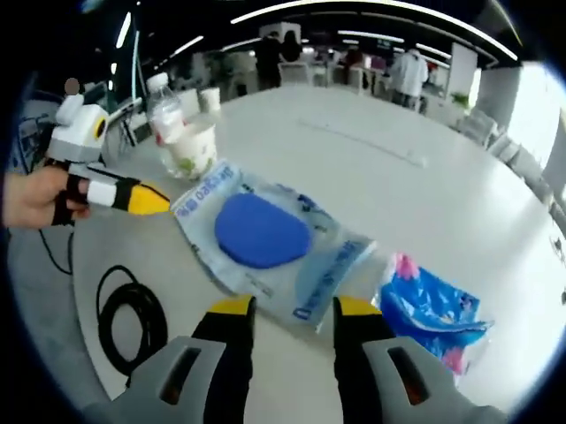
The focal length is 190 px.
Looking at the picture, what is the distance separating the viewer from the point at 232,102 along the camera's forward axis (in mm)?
637

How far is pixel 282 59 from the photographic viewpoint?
7.462 feet

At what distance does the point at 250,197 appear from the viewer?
0.707ft

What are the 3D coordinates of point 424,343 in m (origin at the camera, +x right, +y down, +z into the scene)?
(0.113, 0.108, 0.100)

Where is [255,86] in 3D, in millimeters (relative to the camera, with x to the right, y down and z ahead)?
(-795, -2854, 3363)

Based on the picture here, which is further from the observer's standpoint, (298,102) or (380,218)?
(298,102)

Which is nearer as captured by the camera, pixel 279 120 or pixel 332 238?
pixel 332 238

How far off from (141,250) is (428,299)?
0.321 metres

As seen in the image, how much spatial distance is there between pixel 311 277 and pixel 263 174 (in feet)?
0.563

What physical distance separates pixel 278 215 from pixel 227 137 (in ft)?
0.917

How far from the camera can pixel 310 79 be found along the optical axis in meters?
2.188

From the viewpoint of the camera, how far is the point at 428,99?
5.855 feet

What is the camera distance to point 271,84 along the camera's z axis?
8.978 feet

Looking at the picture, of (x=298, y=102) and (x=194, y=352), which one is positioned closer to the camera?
(x=194, y=352)

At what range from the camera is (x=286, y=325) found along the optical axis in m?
0.131

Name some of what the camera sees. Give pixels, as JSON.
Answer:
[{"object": "clear packet", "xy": [274, 252]}]

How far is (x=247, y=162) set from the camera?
11.56 inches

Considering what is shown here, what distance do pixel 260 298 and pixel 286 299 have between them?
2.0 centimetres
